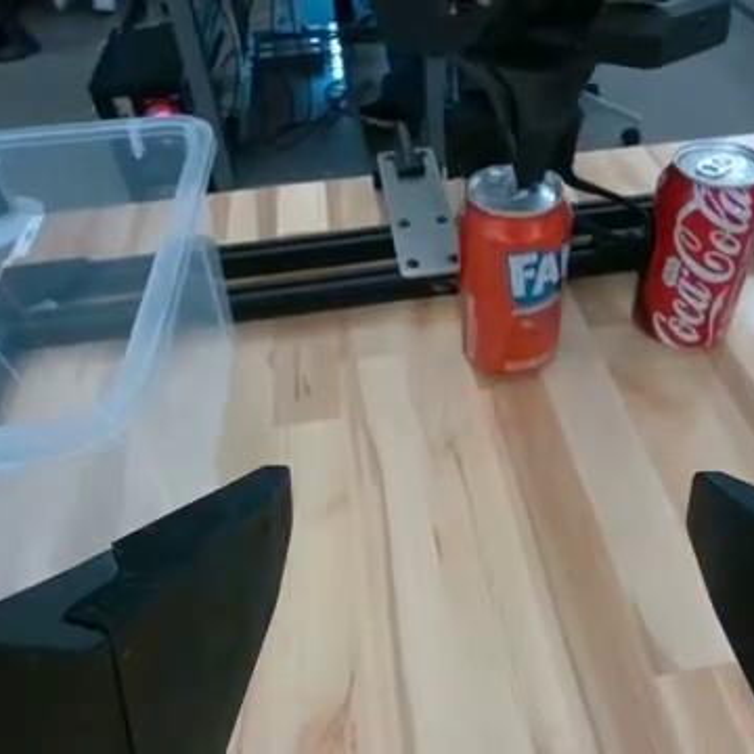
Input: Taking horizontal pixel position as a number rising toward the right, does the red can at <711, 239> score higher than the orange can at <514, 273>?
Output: yes
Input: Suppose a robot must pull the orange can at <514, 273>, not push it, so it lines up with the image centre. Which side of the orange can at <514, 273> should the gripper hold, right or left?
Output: left
